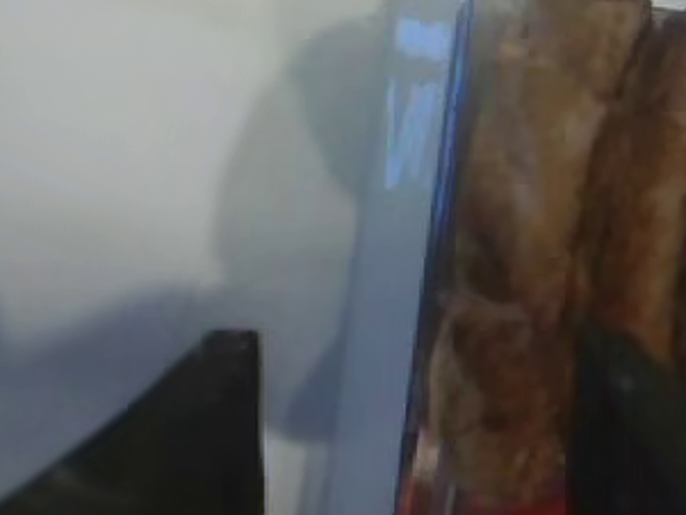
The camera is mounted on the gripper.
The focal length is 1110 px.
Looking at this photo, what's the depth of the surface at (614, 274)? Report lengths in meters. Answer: About 0.172 m from the camera.
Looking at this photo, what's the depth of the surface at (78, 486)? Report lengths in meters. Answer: About 0.087 m from the camera.
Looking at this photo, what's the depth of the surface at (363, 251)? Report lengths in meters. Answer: About 0.220 m from the camera.
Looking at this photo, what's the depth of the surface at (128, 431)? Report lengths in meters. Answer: About 0.096 m from the camera.
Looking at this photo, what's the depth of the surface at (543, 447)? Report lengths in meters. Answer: About 0.175 m from the camera.
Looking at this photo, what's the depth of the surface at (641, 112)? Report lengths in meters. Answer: About 0.170 m from the camera.
